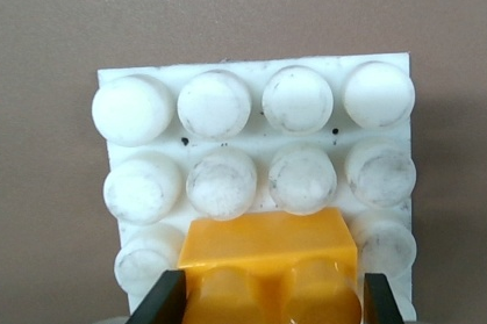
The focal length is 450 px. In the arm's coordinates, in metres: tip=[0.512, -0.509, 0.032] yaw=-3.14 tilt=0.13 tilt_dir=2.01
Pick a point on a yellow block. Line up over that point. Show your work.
Yellow block: pixel (265, 252)
Spot straight below the gripper: (275, 293)
Offset right in the picture ≈ -0.003 m
Offset up in the picture ≈ 0.018 m
Picture right, in the arm's axes = (cos(yaw), sin(yaw)) = (cos(-3.14), sin(-3.14)) = (-1.000, -0.002)
Picture up, in the arm's axes = (-sin(yaw), cos(yaw)) = (0.002, -1.000)
Move = offset right × picture right + offset up × picture up = -0.003 × (-1.000, -0.002) + 0.018 × (0.002, -1.000) = (0.003, -0.018) m
Target = tip + move = (0.512, -0.509) + (0.003, -0.018) = (0.515, -0.527) m
Distance to move = √(0.003² + (-0.018)²) = 0.018 m
Lined up before the move (within 0.02 m)? 0.018 < 0.02, so yes
